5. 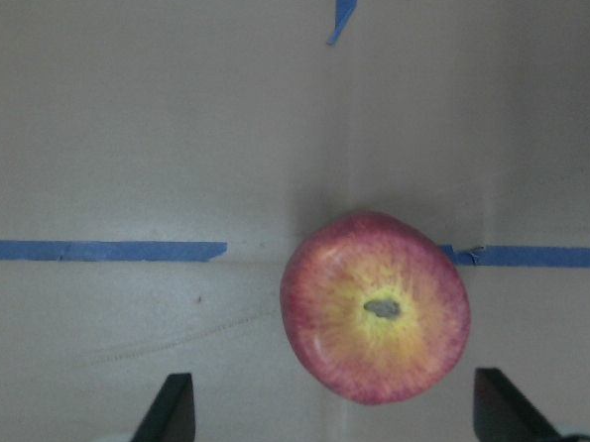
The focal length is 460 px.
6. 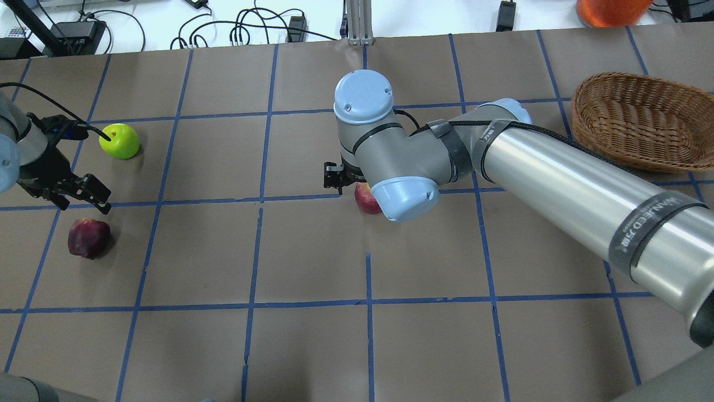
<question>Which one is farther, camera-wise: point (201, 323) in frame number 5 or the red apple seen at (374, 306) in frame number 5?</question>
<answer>Farther: point (201, 323) in frame number 5</answer>
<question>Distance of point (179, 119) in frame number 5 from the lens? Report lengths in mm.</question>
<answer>About 224 mm from the camera.</answer>
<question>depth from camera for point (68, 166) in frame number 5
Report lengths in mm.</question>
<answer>The camera is 229 mm from point (68, 166) in frame number 5.</answer>
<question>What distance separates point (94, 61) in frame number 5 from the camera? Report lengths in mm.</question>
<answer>224 mm from the camera.</answer>
